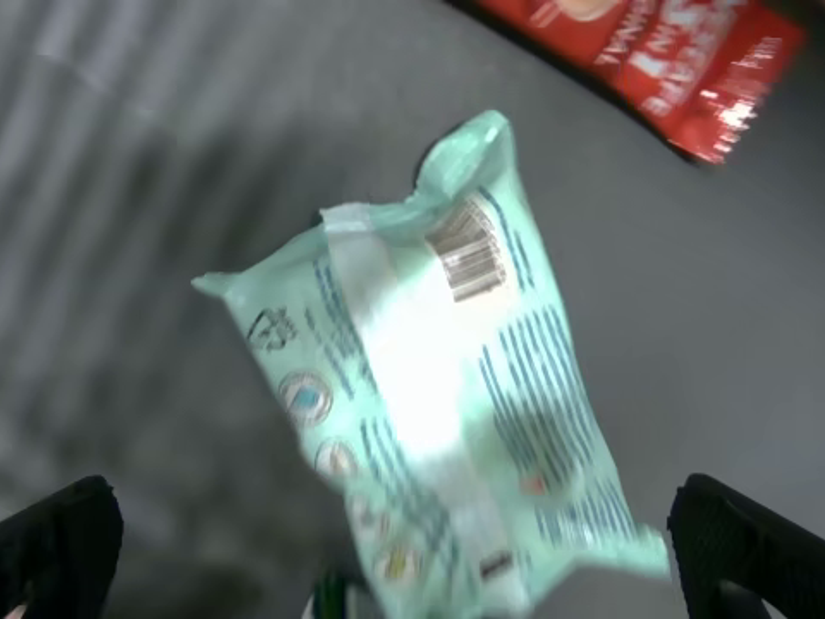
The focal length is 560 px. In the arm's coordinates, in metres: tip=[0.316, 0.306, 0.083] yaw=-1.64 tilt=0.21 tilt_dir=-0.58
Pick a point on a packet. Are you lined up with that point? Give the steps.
Packet: at (690, 54)
Spot straight below the gripper: (371, 372)
Offset right in the image ≈ 0.074 m
Offset up in the image ≈ 0.082 m
Image right, in the arm's axes = (cos(yaw), sin(yaw)) = (cos(-1.64), sin(-1.64)) = (-0.069, -0.998)
Image up, in the arm's axes = (-sin(yaw), cos(yaw)) = (0.998, -0.069)
Move = offset right × image right + offset up × image up = 0.074 × (-0.069, -0.998) + 0.082 × (0.998, -0.069) = (0.077, -0.080) m
Goal = tip + move = (0.316, 0.306) + (0.077, -0.080) = (0.393, 0.226) m
Distance to move = √(0.077² + (-0.080)²) = 0.111 m
Lined up (within 0.02 m)? 0.111 ≥ 0.02, so no
